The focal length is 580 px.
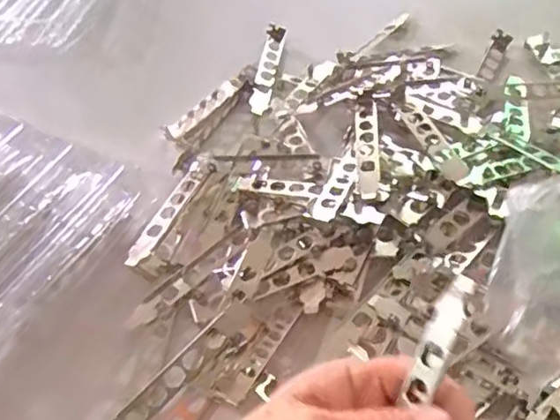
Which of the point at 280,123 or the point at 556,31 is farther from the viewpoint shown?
the point at 556,31

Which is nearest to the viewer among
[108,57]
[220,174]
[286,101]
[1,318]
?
[1,318]

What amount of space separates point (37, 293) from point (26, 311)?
0.014 metres

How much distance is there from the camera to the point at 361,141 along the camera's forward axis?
0.484 m

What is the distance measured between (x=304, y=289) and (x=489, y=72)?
1.024 feet

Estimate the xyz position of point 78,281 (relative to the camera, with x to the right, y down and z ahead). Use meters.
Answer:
(-0.143, 0.051, 0.423)

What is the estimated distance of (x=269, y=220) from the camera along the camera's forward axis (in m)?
0.442

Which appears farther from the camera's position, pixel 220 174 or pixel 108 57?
pixel 108 57

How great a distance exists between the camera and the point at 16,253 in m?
0.445

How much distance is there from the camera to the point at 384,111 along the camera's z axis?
53.4cm

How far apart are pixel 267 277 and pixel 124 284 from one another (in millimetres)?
106

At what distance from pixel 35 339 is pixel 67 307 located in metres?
0.029

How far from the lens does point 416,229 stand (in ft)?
1.402

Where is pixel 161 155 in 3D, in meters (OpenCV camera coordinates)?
(-0.109, -0.050, 0.544)

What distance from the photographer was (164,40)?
0.661 m

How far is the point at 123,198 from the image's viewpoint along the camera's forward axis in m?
0.458

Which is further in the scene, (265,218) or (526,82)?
(526,82)

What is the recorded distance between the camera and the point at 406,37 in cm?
61.6

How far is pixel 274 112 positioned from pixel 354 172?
130mm

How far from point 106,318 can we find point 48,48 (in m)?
0.358

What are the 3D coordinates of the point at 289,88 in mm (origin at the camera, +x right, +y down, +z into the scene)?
(10, -120, 579)

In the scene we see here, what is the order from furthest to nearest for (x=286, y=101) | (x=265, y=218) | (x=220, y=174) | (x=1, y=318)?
(x=286, y=101) > (x=220, y=174) > (x=265, y=218) > (x=1, y=318)

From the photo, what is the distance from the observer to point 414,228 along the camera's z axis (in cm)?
42.8
